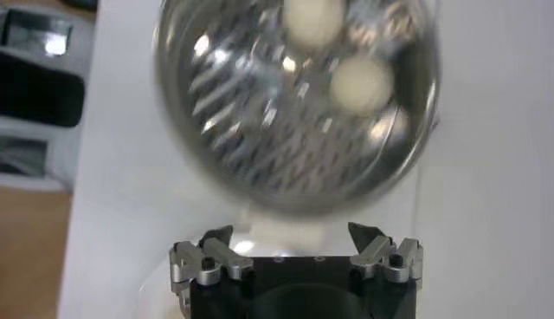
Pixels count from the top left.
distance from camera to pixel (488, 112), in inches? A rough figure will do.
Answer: 22 inches.
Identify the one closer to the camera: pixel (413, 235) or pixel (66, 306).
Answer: Pixel (66, 306).
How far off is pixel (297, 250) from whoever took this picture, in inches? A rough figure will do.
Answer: 20 inches.
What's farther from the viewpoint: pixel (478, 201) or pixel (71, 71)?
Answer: Pixel (71, 71).
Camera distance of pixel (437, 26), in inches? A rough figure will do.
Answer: 22 inches.
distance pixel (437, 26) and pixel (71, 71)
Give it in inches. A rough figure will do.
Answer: 40 inches.
